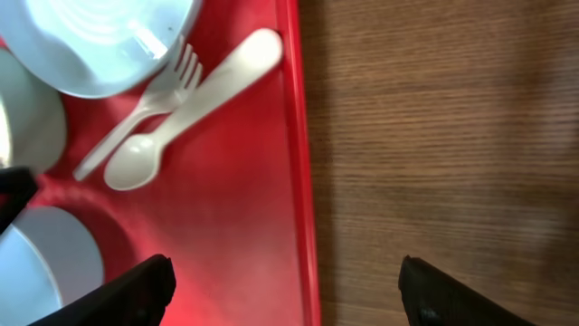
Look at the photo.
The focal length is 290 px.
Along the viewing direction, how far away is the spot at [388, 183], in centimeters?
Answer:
Approximately 16.7cm
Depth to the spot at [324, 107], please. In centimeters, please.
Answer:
Approximately 16.8cm
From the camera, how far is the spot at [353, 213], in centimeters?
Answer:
Approximately 17.7cm
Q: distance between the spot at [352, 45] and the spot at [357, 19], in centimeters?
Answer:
Approximately 1.3cm
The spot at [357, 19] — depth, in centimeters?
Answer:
Approximately 15.2cm
